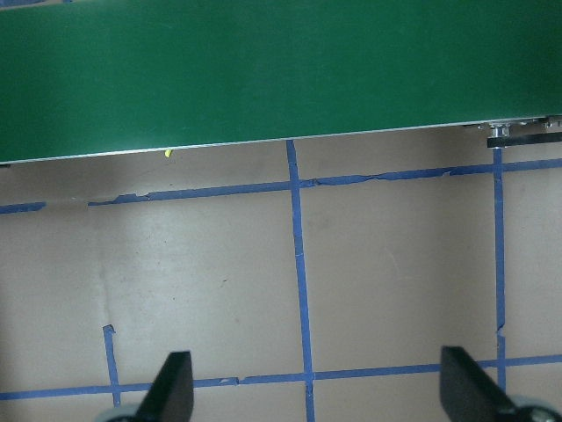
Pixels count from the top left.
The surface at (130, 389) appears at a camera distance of 51.9 centimetres.
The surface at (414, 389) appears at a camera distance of 51.0 centimetres.
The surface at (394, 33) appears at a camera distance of 39.3 centimetres.
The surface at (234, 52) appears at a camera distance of 39.7 centimetres.
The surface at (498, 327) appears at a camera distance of 49.9 centimetres.
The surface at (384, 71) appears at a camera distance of 39.5 centimetres.
